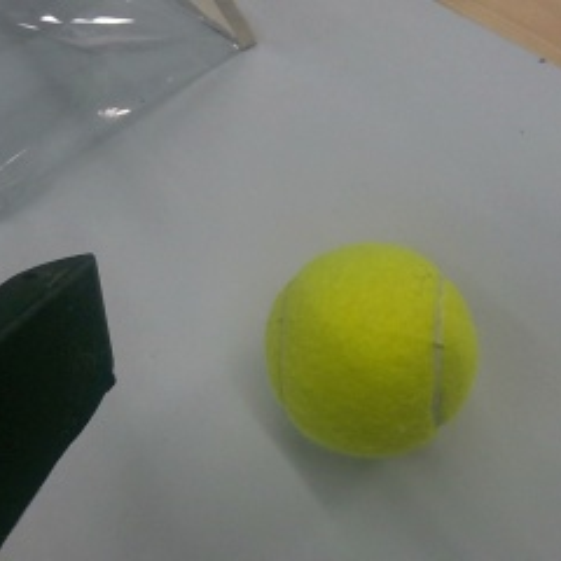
[request] Would a 10 centimeters slot accommodate the ball at 370,347 widthwise? Return a boolean.
[reply] true
